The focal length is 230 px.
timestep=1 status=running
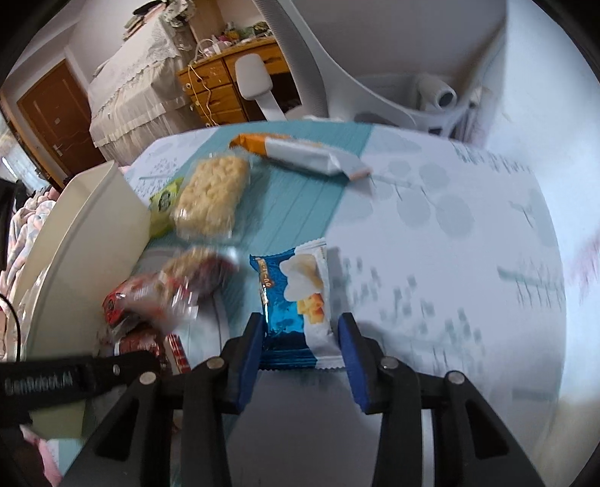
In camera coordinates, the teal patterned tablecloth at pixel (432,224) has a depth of fifteen centimetres.
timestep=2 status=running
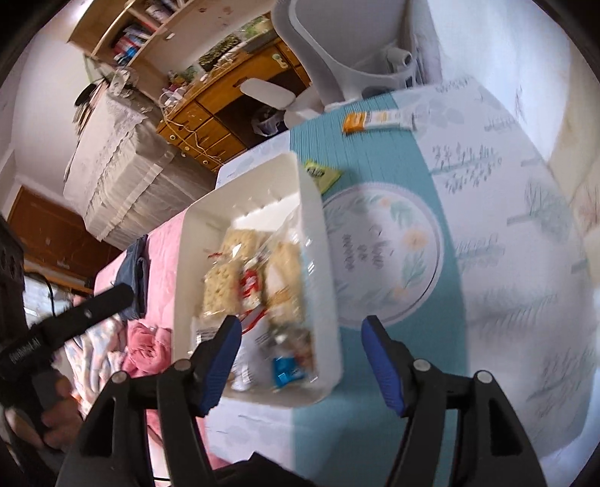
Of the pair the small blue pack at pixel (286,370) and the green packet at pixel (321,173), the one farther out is the green packet.
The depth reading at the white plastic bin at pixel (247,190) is thirty-eight centimetres.
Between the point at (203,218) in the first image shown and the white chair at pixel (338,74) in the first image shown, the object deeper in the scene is the white chair at pixel (338,74) in the first image shown.
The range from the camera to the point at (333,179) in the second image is thirty-six centimetres.
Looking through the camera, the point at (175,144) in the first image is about thirty-four centimetres away.
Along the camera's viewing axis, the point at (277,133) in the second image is one hundred forty-three centimetres out.
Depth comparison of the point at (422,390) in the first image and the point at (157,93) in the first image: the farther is the point at (157,93) in the first image.
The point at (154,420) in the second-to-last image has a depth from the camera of four centimetres.
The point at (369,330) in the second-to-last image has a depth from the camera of thirteen centimetres.
